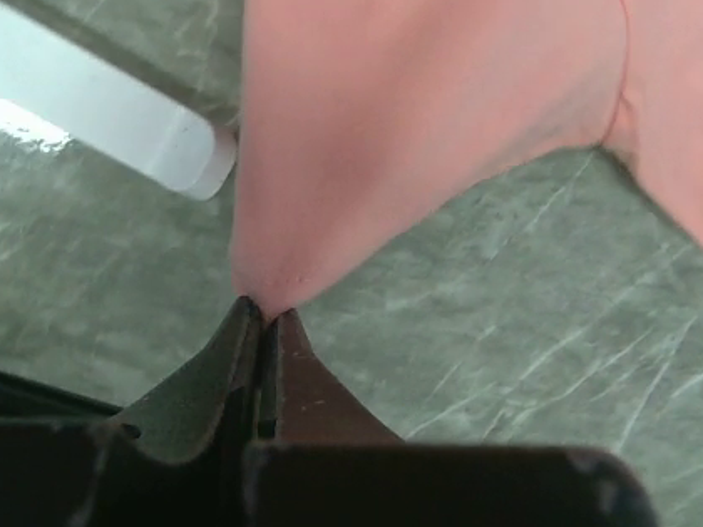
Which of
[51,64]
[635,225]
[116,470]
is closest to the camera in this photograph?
[116,470]

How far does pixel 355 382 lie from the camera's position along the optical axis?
0.320 meters

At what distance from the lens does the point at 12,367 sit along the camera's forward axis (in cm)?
27.1

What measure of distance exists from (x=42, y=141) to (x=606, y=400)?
1.019 ft

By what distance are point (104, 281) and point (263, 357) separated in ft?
0.592

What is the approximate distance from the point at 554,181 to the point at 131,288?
0.641 ft

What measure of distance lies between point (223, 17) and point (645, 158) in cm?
17.4

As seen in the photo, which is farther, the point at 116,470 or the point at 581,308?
the point at 581,308

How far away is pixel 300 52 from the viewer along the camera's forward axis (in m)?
0.222

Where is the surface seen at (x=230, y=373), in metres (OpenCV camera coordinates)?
(-0.018, 0.016, 0.098)

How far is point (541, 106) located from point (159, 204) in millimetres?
151

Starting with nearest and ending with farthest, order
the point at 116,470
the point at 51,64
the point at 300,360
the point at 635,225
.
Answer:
the point at 116,470
the point at 300,360
the point at 51,64
the point at 635,225

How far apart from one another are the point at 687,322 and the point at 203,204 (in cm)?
26.2

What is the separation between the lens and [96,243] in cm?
26.0

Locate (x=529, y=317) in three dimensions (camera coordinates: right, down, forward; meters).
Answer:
(0.087, 0.026, 0.333)

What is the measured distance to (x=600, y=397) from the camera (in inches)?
14.42

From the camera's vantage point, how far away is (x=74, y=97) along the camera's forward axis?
0.217 meters

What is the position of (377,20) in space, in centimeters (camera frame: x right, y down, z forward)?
(0.9, -8.2, 21.8)

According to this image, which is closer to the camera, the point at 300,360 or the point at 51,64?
the point at 300,360

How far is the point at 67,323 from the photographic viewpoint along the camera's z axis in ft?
0.886

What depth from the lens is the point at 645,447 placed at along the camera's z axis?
39.0cm

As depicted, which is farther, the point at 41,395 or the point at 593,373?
the point at 593,373

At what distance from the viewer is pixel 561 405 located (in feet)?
1.185
